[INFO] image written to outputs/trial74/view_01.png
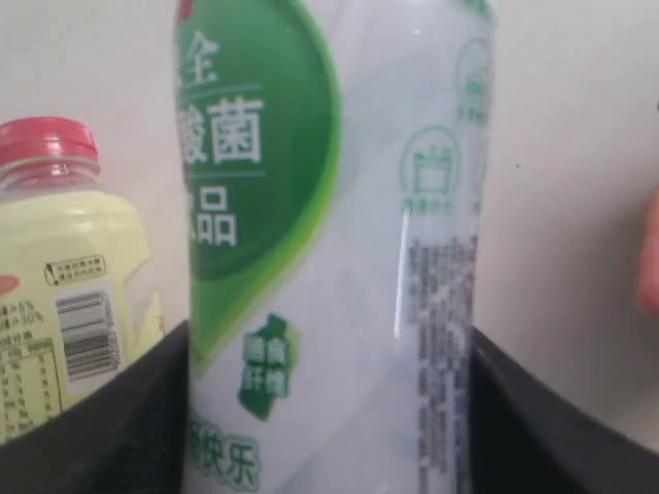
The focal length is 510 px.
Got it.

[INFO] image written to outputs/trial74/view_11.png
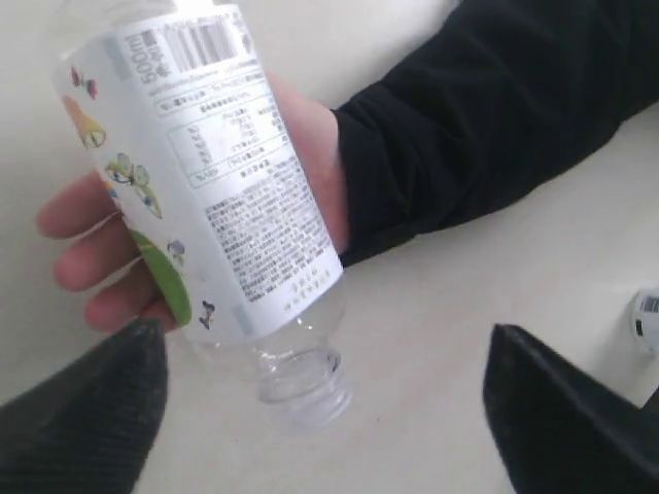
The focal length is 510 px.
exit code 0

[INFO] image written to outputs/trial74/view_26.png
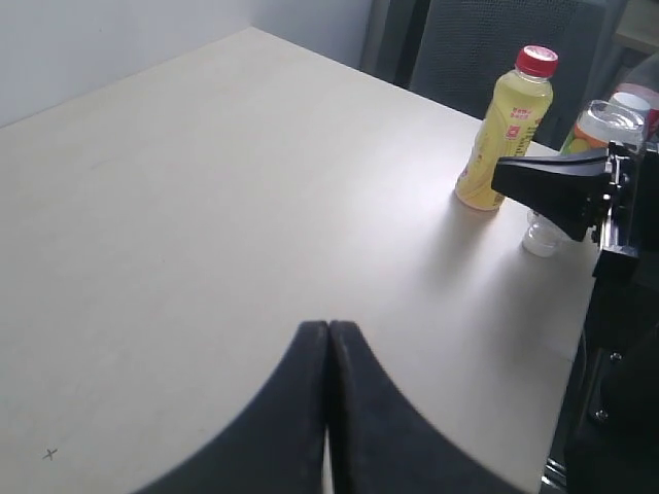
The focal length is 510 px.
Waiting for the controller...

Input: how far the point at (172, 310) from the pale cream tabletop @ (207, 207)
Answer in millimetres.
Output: 149
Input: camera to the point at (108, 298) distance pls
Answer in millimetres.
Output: 469
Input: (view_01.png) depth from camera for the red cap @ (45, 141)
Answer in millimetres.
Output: 199
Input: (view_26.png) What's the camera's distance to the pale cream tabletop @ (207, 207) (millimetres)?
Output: 580
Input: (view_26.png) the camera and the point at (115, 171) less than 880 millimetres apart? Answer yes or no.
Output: yes
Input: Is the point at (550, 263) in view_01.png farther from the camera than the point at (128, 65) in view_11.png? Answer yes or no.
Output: yes
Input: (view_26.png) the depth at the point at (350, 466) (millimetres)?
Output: 66
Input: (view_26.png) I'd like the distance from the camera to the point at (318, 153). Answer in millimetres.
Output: 690
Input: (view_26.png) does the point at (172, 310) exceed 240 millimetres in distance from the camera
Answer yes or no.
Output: yes
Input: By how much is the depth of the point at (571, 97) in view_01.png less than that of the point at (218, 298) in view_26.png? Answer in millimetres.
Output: 255
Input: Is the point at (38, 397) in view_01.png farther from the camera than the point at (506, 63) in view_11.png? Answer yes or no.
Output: no
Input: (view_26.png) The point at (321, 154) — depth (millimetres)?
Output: 689
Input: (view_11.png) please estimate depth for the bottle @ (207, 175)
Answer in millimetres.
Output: 150
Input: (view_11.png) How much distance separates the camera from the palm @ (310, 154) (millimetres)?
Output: 218
